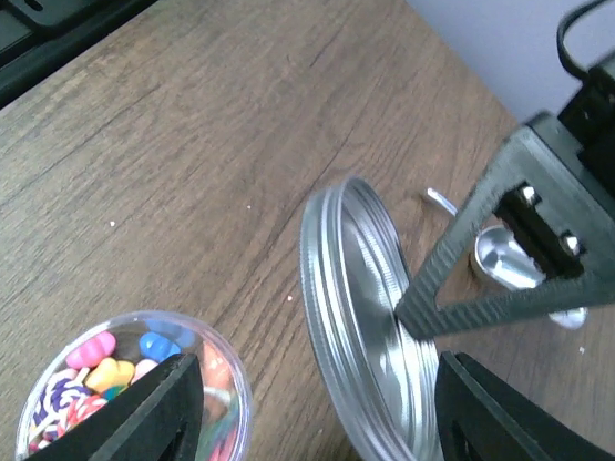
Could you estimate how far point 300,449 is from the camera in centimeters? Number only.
28.7
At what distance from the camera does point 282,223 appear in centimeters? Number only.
32.9
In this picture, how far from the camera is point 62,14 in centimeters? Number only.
28.1
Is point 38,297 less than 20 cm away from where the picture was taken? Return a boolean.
False
